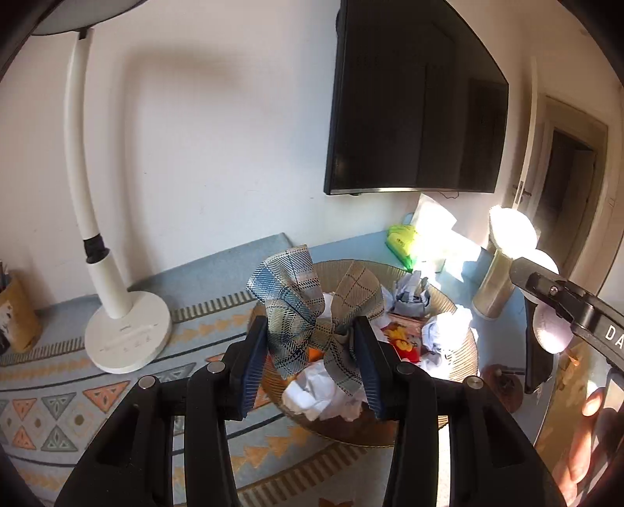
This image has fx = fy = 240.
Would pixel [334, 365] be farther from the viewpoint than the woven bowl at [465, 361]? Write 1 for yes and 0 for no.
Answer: 0
